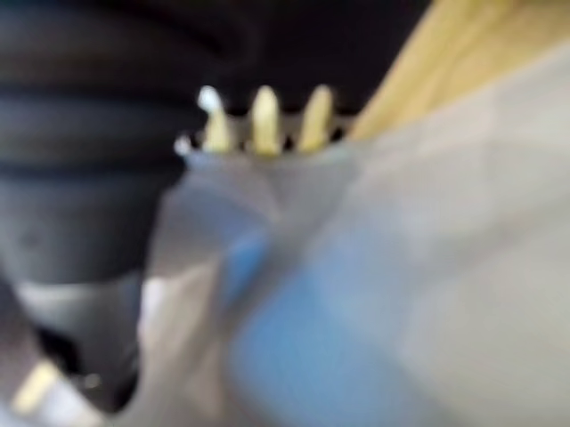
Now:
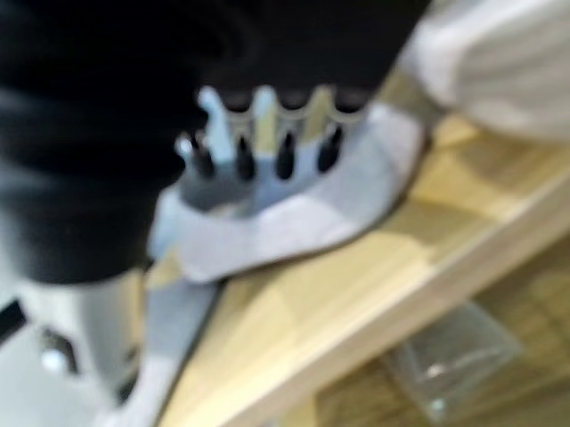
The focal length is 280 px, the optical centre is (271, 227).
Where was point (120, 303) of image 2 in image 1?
moved
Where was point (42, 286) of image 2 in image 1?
on the gripper
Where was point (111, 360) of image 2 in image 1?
moved
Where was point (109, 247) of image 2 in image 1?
on the gripper
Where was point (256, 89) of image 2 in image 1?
on the gripper
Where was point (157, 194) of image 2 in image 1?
on the gripper
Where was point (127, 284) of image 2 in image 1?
on the gripper
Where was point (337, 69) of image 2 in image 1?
on the gripper
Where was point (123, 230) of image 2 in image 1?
on the gripper
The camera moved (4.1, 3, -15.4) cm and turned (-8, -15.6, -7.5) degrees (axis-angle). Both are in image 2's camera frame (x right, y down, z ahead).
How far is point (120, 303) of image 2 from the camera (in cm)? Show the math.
Same point in image 1: it moved, so can't triangulate
Depth by eye ≈ 7.7 cm
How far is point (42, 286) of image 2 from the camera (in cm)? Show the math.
Same point in image 1: it moves with the camera, so can't triangulate
Depth by eye ≈ 6.6 cm
